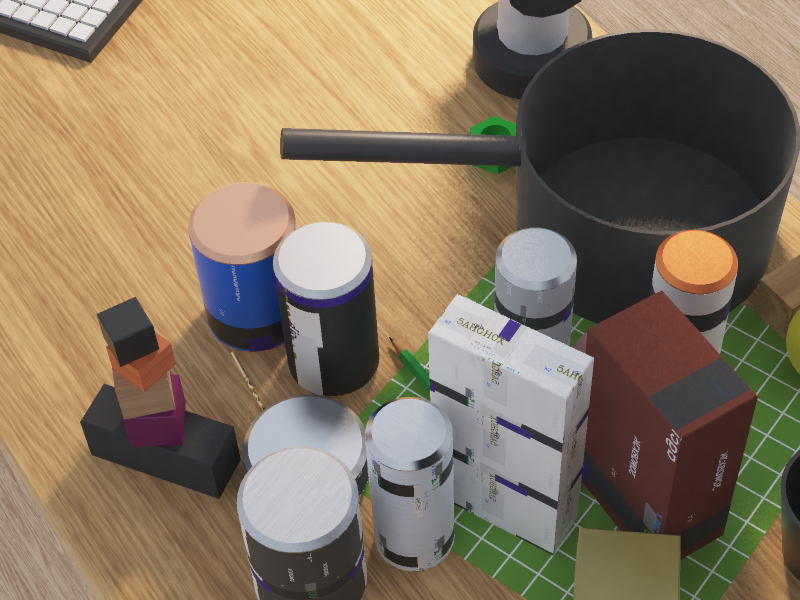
- How far away does the can near (411, 482) sit from the point where this was shot? Round it.
- Around 97 cm.
- The block near (174, 464) and point (357, 452): distance? Round it.
- Around 12 cm.
- Quick one: depth of the block near (174, 464)? Round it.
- Around 109 cm.
- Depth to point (528, 269), please. Round it.
- Around 105 cm.
